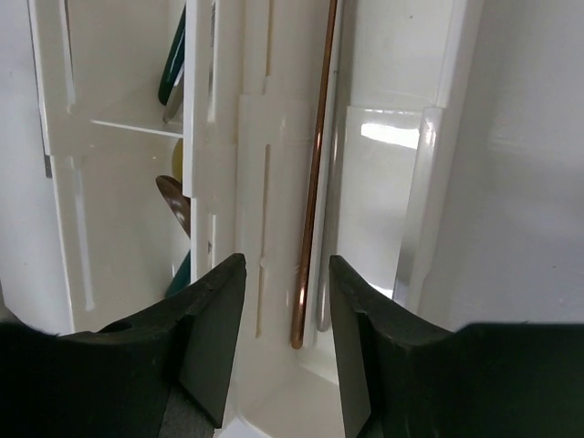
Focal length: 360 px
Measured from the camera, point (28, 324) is 603 mm away.
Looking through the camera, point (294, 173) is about 212 mm away.
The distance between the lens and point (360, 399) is 72 mm.
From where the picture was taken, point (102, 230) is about 272 mm away.
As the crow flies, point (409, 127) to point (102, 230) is 232 mm.
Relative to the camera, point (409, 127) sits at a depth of 190 mm.
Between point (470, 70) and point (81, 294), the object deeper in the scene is point (81, 294).
